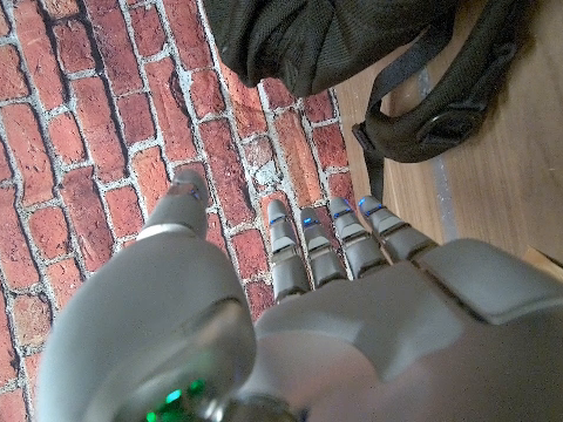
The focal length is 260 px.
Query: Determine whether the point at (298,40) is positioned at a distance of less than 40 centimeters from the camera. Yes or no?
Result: yes
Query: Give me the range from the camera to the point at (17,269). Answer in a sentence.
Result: The point at (17,269) sits 50.1 centimeters from the camera.
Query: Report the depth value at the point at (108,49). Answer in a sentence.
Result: The camera sees the point at (108,49) at a depth of 51.3 centimeters.
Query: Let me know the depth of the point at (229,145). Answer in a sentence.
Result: The point at (229,145) sits 51.1 centimeters from the camera.
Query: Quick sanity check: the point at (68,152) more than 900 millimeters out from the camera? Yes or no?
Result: no
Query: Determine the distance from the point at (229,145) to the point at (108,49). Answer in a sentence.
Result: The point at (229,145) and the point at (108,49) are 27.6 centimeters apart.
